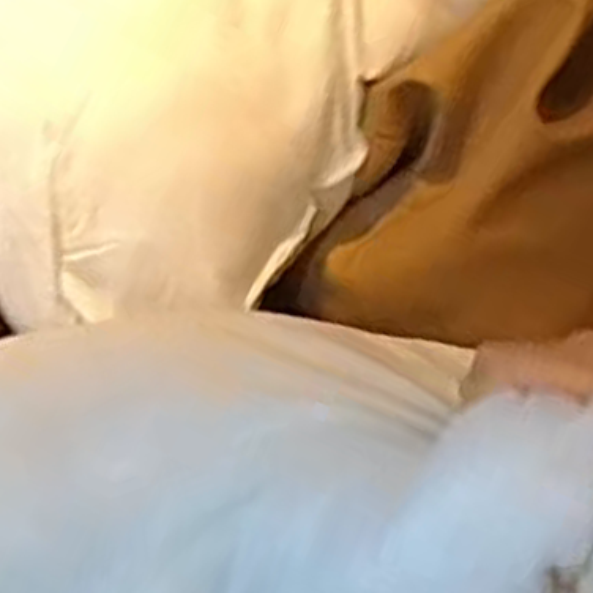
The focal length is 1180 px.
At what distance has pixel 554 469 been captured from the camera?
33.7cm

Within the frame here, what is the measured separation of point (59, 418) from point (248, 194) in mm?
351

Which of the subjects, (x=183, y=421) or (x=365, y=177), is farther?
(x=365, y=177)

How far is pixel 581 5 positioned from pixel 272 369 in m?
0.406

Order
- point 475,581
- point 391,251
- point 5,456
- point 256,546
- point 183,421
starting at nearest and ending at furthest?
point 475,581 < point 256,546 < point 183,421 < point 5,456 < point 391,251

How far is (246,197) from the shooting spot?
836mm

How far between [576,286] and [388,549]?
54.2 centimetres

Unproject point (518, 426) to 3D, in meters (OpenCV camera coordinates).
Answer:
(0.063, 0.036, 0.343)

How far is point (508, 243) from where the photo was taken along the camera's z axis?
2.706 feet

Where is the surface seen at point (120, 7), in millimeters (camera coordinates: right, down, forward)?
(-124, -203, 819)

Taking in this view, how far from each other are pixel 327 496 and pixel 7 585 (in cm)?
18.8

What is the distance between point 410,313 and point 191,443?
438 mm

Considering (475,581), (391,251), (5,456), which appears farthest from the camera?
(391,251)

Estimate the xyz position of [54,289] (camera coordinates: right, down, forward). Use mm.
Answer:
(-162, -6, 801)

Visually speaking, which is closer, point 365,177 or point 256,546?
point 256,546

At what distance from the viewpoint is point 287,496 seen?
1.361ft

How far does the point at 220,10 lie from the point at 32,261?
216 millimetres

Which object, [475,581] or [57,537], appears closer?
[475,581]

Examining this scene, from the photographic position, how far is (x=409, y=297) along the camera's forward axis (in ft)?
2.866

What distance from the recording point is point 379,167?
848 millimetres

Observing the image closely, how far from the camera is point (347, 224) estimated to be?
0.915 metres

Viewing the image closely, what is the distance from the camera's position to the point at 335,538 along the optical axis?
0.374 m

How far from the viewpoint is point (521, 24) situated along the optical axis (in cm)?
76.4
